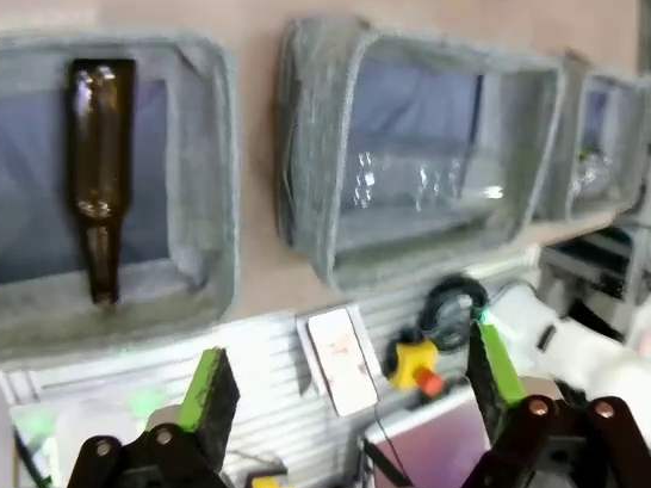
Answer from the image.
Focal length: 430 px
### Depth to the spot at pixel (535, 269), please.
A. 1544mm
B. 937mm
B. 937mm

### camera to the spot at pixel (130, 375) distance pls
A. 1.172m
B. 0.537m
B. 0.537m

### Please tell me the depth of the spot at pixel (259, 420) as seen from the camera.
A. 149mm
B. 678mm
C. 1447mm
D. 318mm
B. 678mm

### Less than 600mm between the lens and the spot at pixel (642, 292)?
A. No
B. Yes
A. No

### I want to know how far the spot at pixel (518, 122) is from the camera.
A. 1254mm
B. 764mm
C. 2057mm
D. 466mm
D. 466mm

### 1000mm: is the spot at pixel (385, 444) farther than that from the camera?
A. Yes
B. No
B. No

